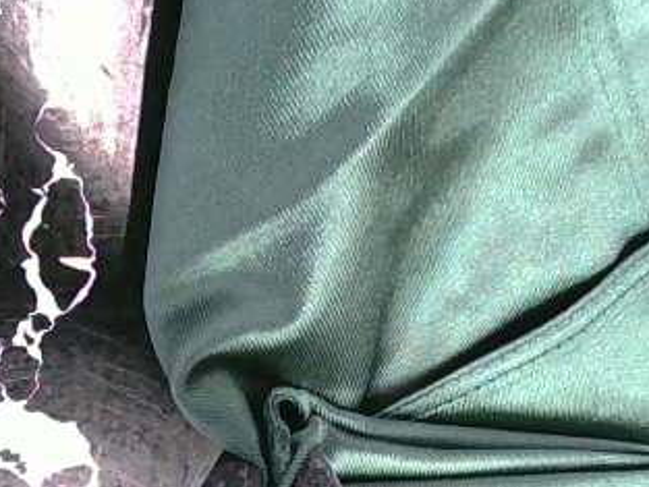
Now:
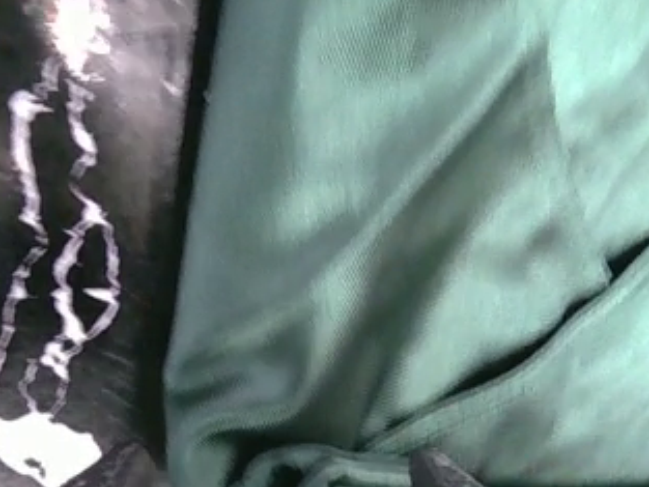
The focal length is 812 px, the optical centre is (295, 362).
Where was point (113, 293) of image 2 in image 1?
[90, 260]
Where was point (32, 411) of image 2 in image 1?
[4, 398]
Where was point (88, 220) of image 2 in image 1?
[54, 175]
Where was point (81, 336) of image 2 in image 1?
[56, 312]
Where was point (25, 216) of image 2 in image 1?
out of view
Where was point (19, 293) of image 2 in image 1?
out of view
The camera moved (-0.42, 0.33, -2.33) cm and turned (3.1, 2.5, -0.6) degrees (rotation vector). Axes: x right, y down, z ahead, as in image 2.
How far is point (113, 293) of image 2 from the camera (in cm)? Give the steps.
In image 1: (90, 260)
Lens distortion: small
Without the rotation = (90, 260) rotated by (-3.1, -2.5, 0.6) degrees = (54, 301)
Parallax in x = 54 - 113 = -59 px
Pixels from centre = 54 - 295 = -241 px
Depth = (focal length · move right - pixels from centre · move ahead) / parallax = (812 · (-0.42) - (-241) · (-2.33)) / (-59) = (-341.04 - 561.53) / (-59) = -902.57 / (-59) = 15.3 cm
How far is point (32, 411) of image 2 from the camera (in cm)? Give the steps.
In image 1: (4, 398)
Lens distortion: small
Without the rotation = (4, 398) rotated by (-3.1, -2.5, 0.6) degrees = (-38, 440)
Parallax in x = -38 - 32 = -70 px
Pixels from centre = -38 - 295 = -333 px
Depth = (focal length · move right - pixels from centre · move ahead) / parallax = (812 · (-0.42) - (-333) · (-2.33)) / (-70) = (-341.04 - 775.89) / (-70) = -1116.93 / (-70) = 16.0 cm
